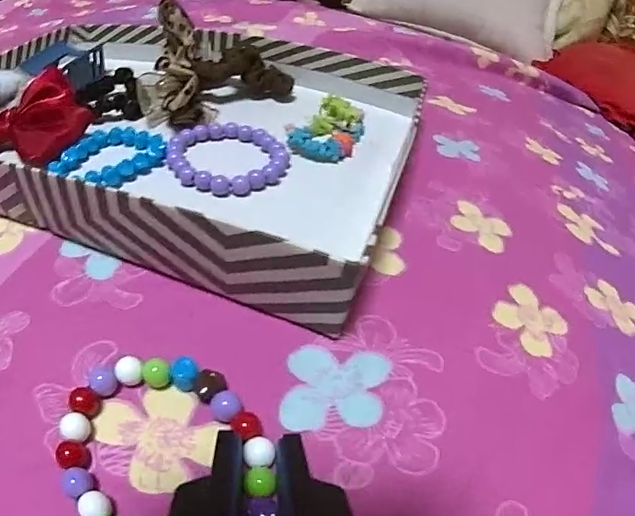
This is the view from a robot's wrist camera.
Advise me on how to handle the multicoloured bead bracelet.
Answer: Grip it gently by a few beads and lift slowly so the string isn't overstretched.
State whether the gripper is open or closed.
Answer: Nearly closed, around the beads
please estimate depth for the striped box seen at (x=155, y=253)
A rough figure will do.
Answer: 159 mm
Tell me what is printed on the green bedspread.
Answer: Flowers, but the bedspread is mainly pink.
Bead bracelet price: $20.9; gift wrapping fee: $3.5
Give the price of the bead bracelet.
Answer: The bead bracelet costs $20.9.
